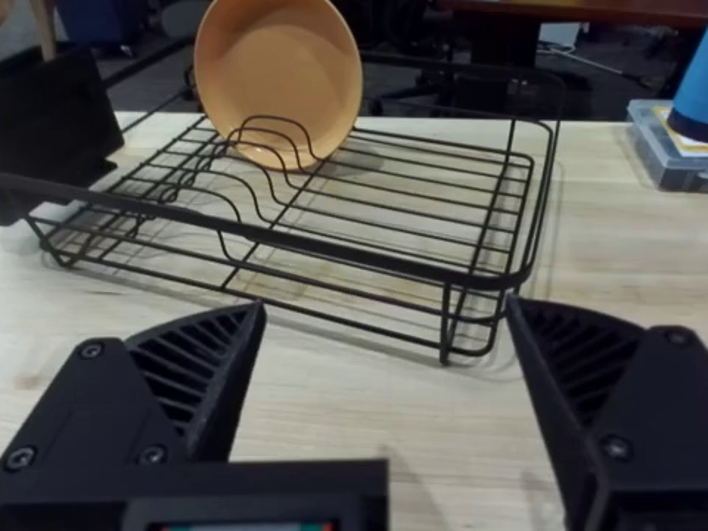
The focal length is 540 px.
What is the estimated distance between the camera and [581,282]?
41.2cm

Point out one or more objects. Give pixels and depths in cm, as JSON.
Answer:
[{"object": "rack", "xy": [372, 208], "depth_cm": 49.6}]

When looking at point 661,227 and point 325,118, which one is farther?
point 325,118

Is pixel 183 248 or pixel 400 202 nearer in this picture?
pixel 183 248

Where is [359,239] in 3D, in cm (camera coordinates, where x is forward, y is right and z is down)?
(46.2, 0.5, -2.2)

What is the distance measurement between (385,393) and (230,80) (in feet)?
1.190

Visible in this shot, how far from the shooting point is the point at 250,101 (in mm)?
545

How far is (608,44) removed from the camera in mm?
3377

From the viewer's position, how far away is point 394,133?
60.4 centimetres

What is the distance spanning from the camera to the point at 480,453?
30.9cm

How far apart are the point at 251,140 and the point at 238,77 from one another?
0.063 meters

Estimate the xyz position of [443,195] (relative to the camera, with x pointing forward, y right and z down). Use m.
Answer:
(0.509, 0.085, -0.067)

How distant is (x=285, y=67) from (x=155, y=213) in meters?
0.250

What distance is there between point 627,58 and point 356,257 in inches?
140.94

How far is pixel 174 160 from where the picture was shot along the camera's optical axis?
57.4 centimetres

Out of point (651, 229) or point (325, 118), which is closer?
point (651, 229)

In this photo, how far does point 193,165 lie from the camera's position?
1.843 feet

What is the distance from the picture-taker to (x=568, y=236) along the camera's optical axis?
0.456 m
